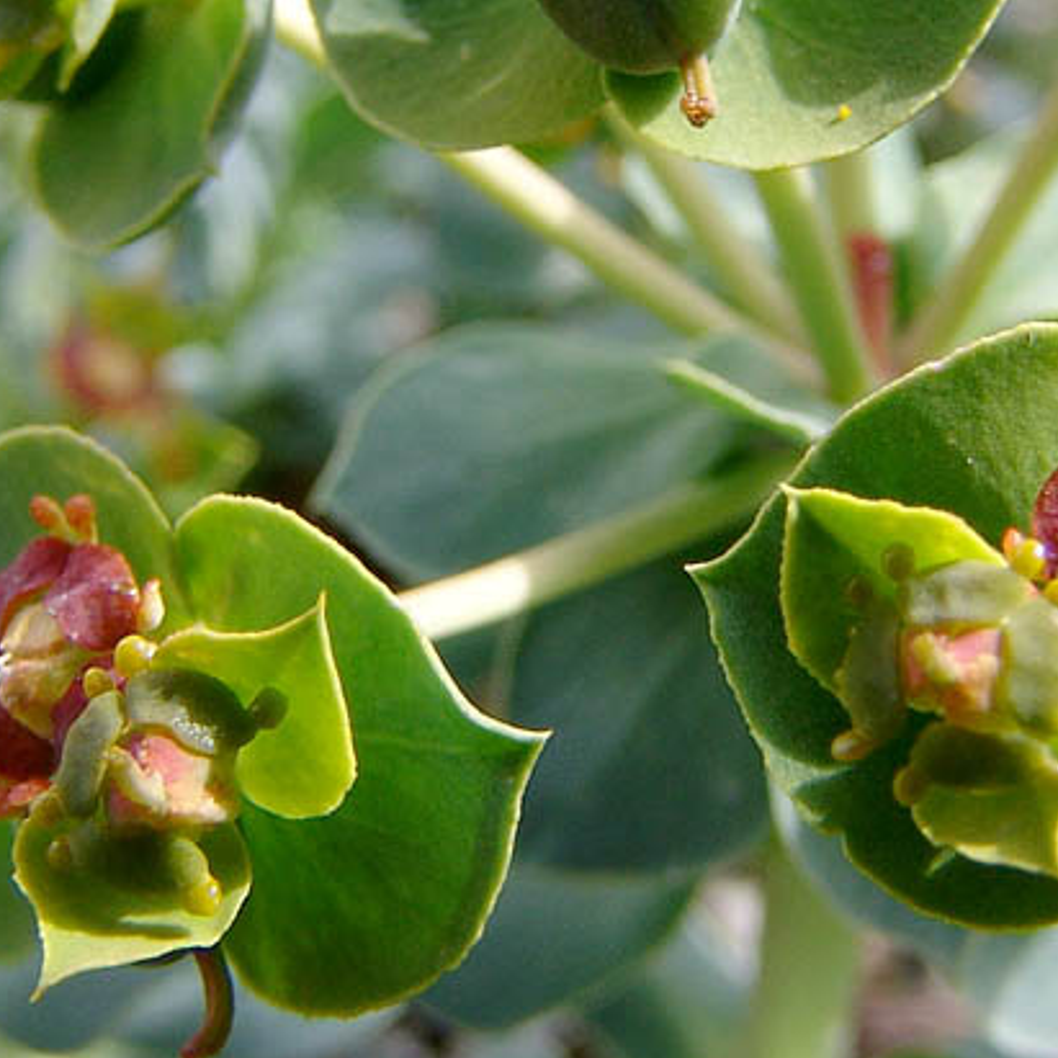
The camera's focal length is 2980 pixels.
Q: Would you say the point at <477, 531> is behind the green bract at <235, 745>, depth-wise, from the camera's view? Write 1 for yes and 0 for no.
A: 1
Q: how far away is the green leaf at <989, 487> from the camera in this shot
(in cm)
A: It's roughly 7.0 cm from the lens.
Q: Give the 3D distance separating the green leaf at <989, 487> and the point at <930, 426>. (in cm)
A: About 0.2 cm.
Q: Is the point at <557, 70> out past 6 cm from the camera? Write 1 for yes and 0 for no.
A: 1
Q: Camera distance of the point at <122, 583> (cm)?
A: It's roughly 7.3 cm from the lens.
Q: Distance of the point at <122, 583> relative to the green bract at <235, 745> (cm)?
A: Straight line: 0.5 cm.
